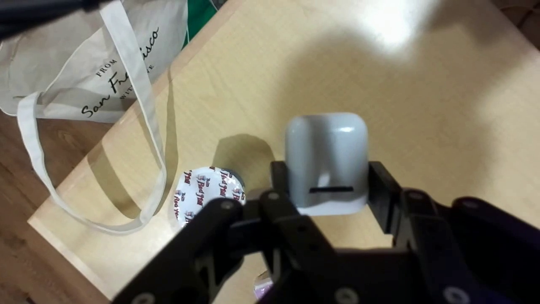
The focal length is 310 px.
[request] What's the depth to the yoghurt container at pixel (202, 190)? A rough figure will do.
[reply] 0.42 m
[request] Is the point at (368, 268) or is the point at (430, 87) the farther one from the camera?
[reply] the point at (430, 87)
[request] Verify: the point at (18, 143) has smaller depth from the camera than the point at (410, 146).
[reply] no
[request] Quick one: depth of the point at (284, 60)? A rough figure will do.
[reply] 0.47 m
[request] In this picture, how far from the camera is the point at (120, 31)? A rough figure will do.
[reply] 0.41 m
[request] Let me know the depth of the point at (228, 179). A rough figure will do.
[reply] 0.41 m
